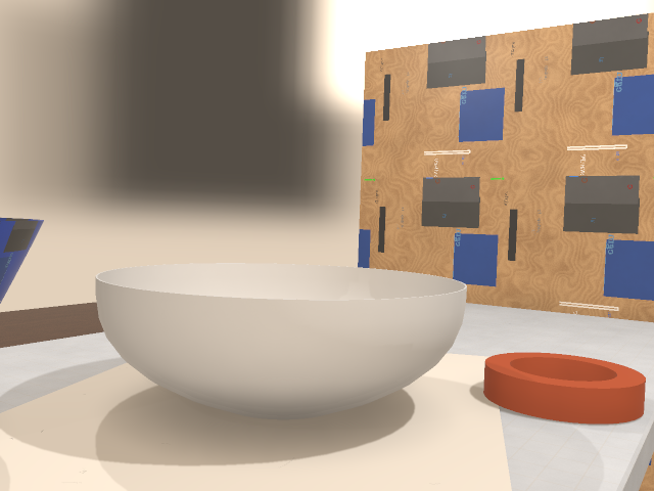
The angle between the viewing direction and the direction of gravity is 88 degrees.
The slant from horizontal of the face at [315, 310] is 89 degrees.
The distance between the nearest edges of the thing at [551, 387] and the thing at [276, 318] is 4 centimeters.
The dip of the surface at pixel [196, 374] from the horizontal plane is 54 degrees.
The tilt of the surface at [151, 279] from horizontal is 86 degrees.
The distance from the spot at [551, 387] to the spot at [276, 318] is 21 centimeters.
